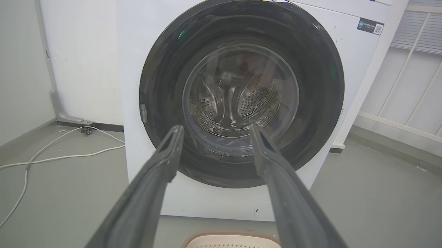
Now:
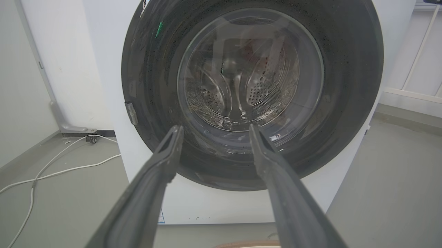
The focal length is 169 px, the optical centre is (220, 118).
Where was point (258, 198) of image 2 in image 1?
[238, 196]
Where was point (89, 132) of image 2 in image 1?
[85, 123]
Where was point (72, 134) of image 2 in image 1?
[68, 123]
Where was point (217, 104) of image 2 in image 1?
[211, 111]
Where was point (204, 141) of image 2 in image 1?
[198, 142]
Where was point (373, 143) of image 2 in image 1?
[347, 161]
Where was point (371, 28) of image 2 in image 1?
[335, 69]
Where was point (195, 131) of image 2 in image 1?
[192, 132]
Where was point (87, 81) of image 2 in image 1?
[91, 75]
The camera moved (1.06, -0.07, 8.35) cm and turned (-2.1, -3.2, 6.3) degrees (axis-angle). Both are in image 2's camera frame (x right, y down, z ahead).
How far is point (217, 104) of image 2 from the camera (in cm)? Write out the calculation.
In image 1: (211, 111)
Lens distortion: small
Without the rotation = (211, 111) rotated by (2.1, 3.2, -6.3) degrees = (219, 105)
Shift in x = 219 - 217 = 2 px, too small to triangulate
Estimated depth ~ 42.0 cm
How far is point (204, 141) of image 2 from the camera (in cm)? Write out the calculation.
In image 1: (198, 142)
Lens distortion: small
Without the rotation = (198, 142) rotated by (2.1, 3.2, -6.3) degrees = (210, 137)
Shift in x = 210 - 204 = 6 px, too small to triangulate
Estimated depth ~ 42.5 cm
